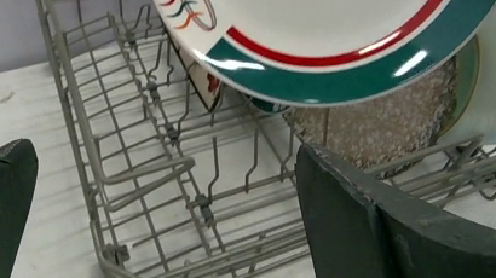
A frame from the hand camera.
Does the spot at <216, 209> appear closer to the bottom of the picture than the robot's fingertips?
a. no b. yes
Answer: b.
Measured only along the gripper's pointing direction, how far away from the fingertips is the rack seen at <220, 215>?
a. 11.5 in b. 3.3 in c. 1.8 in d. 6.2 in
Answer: d.
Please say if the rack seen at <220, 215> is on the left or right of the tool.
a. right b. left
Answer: a.
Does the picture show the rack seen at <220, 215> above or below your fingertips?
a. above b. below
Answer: b.
